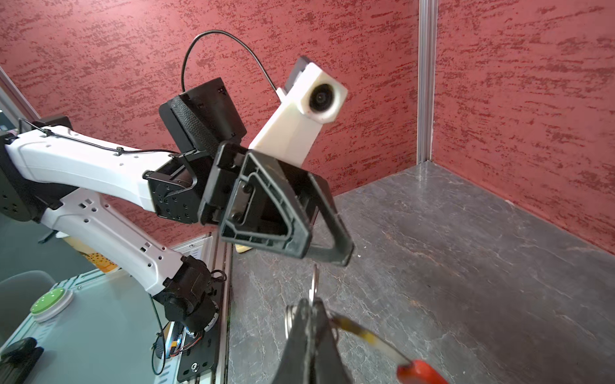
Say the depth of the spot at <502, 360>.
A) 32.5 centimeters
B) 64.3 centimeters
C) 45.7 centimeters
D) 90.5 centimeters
A)
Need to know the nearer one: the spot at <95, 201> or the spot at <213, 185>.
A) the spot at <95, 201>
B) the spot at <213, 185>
B)
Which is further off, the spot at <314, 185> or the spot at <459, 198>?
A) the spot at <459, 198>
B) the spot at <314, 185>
A)
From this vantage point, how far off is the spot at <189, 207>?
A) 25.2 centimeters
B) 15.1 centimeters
A)
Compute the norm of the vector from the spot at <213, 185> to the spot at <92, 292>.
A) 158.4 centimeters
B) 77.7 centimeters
B)
